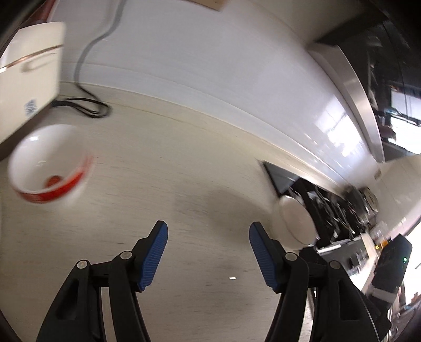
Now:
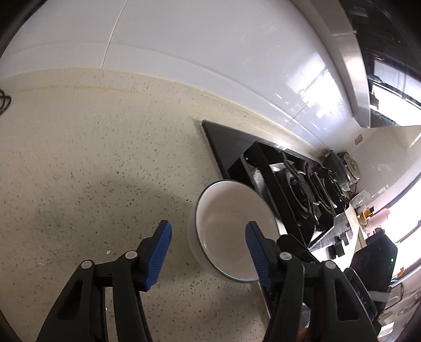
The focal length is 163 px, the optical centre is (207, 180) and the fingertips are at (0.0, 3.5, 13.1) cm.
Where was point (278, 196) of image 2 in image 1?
[313, 214]
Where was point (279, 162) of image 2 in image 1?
[313, 190]
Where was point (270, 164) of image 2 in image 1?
[307, 191]
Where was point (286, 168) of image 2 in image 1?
[317, 195]
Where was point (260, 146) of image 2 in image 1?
[301, 180]
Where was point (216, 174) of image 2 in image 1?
[276, 197]
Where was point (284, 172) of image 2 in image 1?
[315, 198]
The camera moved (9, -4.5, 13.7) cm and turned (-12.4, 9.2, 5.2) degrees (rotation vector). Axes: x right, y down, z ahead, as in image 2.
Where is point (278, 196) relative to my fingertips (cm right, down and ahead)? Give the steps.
In image 1: (313, 214)
Lens distortion: too large to triangulate
Depth ≈ 23.0 cm
Right of the camera ≈ 10.7 cm
Down from the camera ≈ 2.5 cm
Offset = (right, down, depth) - fingertips = (10.7, 2.5, 23.0) - (0.0, 3.5, 13.1) = (10.7, -1.0, 9.9) cm
Is that point where the fingertips would close? no
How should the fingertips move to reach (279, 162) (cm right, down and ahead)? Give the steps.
In image 1: (313, 190)
Lens distortion: too large to triangulate
Depth ≈ 28.8 cm
Right of the camera ≈ 13.7 cm
Down from the camera ≈ -3.3 cm
Offset = (right, down, depth) - fingertips = (13.7, -3.3, 28.8) - (0.0, 3.5, 13.1) = (13.7, -6.8, 15.7) cm
Is that point where the fingertips would close? no
